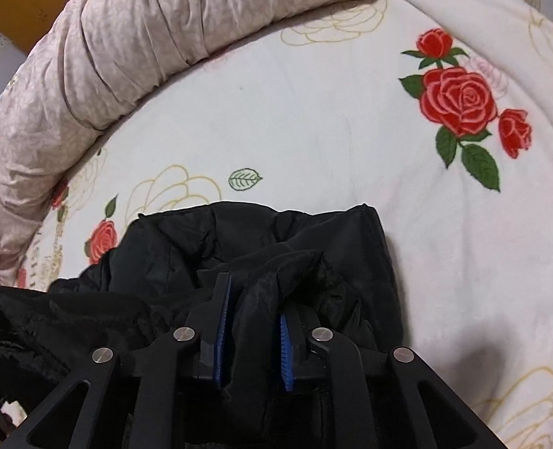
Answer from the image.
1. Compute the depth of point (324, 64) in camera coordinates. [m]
0.289 m.
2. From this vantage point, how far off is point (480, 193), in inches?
6.7 in.
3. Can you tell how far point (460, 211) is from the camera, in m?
0.175 m.
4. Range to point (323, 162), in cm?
24.7 cm.
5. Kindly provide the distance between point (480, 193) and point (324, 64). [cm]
23.5 cm.
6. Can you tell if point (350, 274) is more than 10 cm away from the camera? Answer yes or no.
Yes.
